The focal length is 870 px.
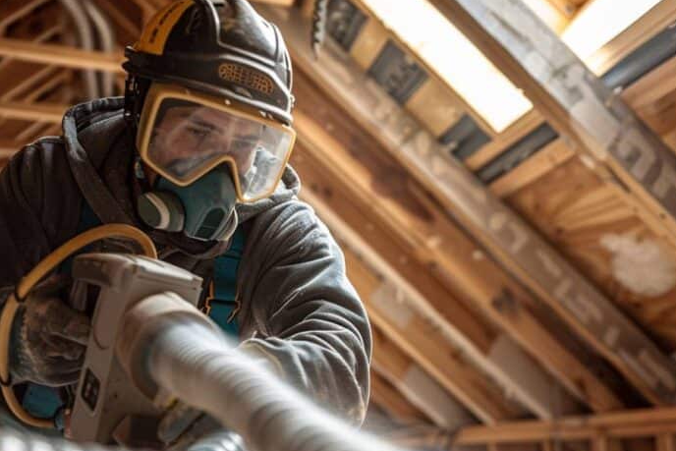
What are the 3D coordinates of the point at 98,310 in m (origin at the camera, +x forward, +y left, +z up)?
(1.12, 0.31, -0.11)

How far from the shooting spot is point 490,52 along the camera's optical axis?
2.72 metres

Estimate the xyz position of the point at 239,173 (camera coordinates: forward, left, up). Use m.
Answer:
(1.58, 0.18, 0.09)

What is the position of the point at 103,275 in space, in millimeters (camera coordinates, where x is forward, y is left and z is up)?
(1111, 300, -64)

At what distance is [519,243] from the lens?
3.55 m

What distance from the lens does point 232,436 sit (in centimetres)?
97

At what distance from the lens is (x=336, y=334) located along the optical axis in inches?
55.7

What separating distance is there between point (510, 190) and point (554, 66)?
0.93m

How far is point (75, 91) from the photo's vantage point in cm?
602

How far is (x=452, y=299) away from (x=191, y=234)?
3015 mm

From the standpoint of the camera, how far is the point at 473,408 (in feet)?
16.6

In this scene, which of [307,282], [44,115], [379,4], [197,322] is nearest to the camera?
[197,322]

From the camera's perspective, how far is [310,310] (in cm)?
153

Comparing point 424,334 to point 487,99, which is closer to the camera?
point 487,99

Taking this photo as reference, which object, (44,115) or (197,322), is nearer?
(197,322)

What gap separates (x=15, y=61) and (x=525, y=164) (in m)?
3.24

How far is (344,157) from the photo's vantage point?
3868mm

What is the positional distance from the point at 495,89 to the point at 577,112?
2.19 ft

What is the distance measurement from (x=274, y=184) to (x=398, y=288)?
3148 mm

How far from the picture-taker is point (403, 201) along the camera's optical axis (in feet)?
12.7

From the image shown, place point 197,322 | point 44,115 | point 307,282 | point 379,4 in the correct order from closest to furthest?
point 197,322 → point 307,282 → point 379,4 → point 44,115

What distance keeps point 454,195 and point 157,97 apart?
2225 millimetres

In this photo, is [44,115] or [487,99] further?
[44,115]
